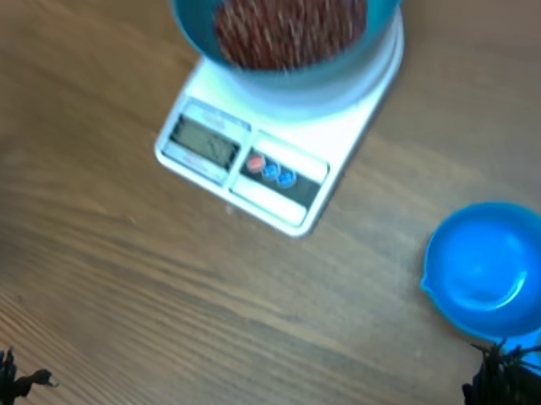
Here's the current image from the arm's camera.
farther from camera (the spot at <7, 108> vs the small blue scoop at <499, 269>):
spot at <7, 108>
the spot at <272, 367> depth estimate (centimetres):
37.0
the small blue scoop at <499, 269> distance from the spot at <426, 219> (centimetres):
6.1
